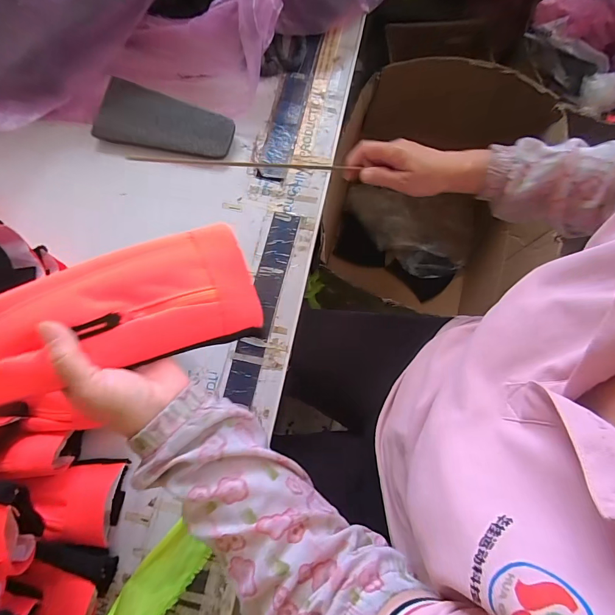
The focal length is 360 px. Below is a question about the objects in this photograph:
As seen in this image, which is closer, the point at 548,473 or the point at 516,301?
the point at 548,473

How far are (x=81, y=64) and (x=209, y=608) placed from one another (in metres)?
0.766

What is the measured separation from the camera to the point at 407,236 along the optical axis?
1.232 metres

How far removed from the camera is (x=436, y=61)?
891mm

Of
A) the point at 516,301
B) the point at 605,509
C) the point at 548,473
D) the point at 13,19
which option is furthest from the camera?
the point at 13,19

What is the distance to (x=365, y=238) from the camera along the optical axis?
50.22 inches

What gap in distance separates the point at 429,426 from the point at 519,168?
30.4cm

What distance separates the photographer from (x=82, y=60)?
0.548 m

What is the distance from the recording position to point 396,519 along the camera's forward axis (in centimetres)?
40.6

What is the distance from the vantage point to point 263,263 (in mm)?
515

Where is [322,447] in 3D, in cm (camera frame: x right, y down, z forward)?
(2.2, 20.5, 52.9)

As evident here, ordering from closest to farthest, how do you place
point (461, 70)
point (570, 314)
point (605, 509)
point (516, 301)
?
point (605, 509) < point (570, 314) < point (516, 301) < point (461, 70)

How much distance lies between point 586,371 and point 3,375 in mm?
380

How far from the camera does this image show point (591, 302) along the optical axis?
250 mm

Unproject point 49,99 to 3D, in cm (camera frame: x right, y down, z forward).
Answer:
(-39.4, -31.7, 55.2)

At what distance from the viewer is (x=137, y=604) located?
1.331 ft

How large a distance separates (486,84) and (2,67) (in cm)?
98.5

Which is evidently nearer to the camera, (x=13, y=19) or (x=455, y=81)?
(x=13, y=19)

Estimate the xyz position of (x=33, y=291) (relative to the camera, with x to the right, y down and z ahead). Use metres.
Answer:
(-0.209, -0.012, 0.275)

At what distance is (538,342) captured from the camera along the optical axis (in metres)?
0.276

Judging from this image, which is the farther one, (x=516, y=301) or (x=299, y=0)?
(x=299, y=0)

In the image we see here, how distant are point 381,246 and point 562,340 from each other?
1.029 meters

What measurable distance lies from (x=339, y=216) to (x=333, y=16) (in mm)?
715
